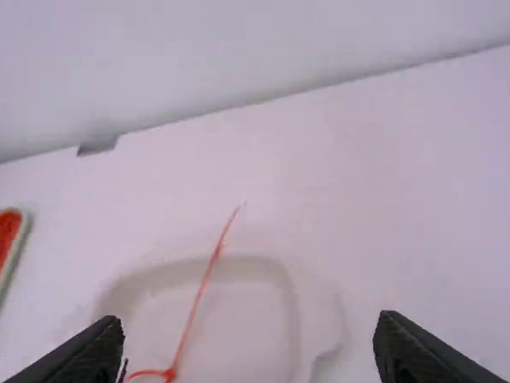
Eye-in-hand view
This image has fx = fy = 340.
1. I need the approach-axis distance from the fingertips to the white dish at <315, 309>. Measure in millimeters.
139
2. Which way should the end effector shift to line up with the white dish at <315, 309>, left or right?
right
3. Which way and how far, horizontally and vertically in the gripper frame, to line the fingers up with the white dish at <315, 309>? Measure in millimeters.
right: 53, down: 118
